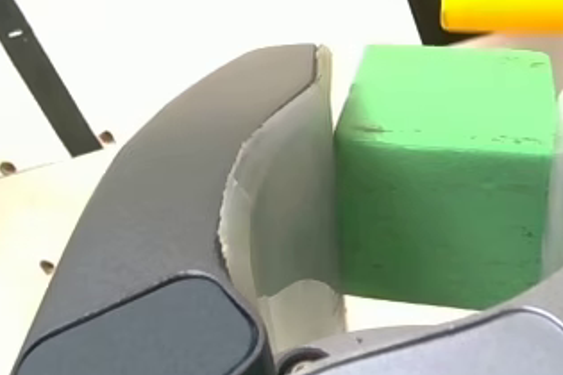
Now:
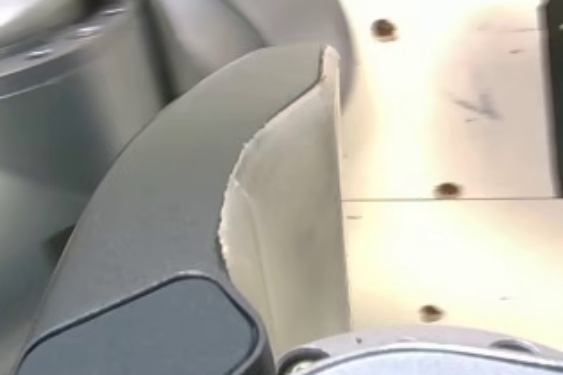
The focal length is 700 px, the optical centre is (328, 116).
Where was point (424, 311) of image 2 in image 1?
[43, 266]
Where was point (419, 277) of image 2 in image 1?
[24, 239]
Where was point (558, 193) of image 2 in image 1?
[70, 154]
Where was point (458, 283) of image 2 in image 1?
[50, 237]
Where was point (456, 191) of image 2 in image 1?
[11, 167]
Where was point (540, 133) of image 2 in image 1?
[36, 112]
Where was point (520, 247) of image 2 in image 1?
[71, 200]
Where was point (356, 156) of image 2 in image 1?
out of view
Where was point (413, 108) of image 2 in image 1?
out of view
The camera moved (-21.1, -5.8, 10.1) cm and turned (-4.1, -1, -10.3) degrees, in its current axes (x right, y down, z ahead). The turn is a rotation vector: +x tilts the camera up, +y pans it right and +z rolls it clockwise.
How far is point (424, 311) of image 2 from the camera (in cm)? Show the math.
Same point in image 1: (43, 266)
Lens distortion: small
With the camera's turn undone = (43, 266) rotated by (4.1, 1, 10.3) degrees = (43, 163)
Disparity in x = 43 - 424 = -381 px
Pixels from centre = 43 - 328 = -285 px
Depth = (focal length × move right - pixels from centre × move ahead) / disparity = (700 × (-21.1) - (-285) × 10.1) / (-381) = (-14770 - (-2878.5)) / (-381) = -11891.5 / (-381) = 31.2 cm
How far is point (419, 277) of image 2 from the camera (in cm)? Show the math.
Same point in image 1: (24, 239)
Lens distortion: small
With the camera's turn undone = (24, 239) rotated by (4.1, 1, 10.3) degrees = (28, 133)
Disparity in x = 28 - 419 = -391 px
Pixels from centre = 28 - 328 = -300 px
Depth = (focal length × move right - pixels from centre × move ahead) / disparity = (700 × (-21.1) - (-300) × 10.1) / (-391) = (-14770 - (-3030)) / (-391) = -11740 / (-391) = 30.0 cm
